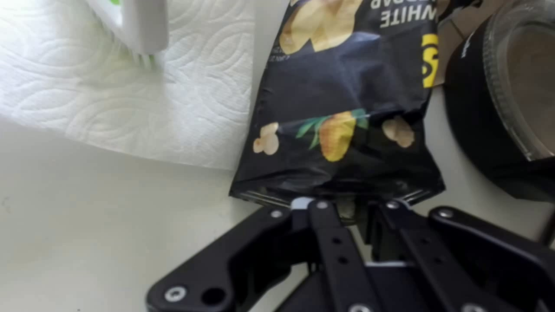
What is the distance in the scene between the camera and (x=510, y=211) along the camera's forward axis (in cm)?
23.9

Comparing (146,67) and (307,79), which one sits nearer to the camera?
(307,79)

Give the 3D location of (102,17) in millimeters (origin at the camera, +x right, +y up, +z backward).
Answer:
(-86, 68, -153)

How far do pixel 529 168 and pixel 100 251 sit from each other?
0.245 m

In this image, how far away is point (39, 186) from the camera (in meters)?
0.153

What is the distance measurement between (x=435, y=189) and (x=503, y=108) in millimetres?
110

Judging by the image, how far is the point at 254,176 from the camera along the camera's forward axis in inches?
5.82

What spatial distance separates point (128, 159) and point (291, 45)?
0.336ft

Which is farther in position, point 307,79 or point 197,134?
point 197,134

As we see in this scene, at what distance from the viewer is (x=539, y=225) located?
0.801 ft

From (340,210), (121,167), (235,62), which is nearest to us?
(340,210)

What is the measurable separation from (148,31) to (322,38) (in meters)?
0.082

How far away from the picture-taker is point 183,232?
0.549ft

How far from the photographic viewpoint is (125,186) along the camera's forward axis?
0.539ft

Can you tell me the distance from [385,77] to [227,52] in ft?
0.327

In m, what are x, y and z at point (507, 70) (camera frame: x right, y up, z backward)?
(0.151, 0.058, -0.211)

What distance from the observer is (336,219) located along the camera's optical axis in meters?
0.118

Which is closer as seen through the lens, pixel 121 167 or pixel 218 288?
pixel 218 288

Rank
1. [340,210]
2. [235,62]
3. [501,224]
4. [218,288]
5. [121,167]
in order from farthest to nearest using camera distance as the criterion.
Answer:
[501,224]
[235,62]
[121,167]
[340,210]
[218,288]

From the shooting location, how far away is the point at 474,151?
0.744 ft

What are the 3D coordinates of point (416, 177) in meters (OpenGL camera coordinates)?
(0.057, -0.008, -0.132)

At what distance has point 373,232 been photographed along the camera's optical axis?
138 millimetres

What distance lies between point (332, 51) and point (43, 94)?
0.132m
